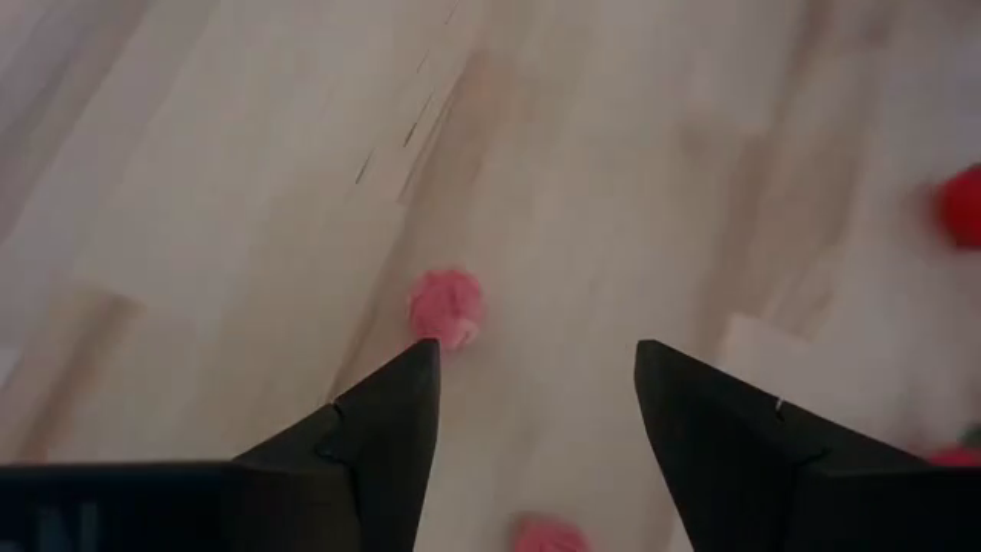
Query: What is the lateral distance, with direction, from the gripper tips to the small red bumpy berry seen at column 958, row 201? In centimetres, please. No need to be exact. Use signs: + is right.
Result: 20
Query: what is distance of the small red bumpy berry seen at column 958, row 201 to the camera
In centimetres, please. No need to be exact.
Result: 23
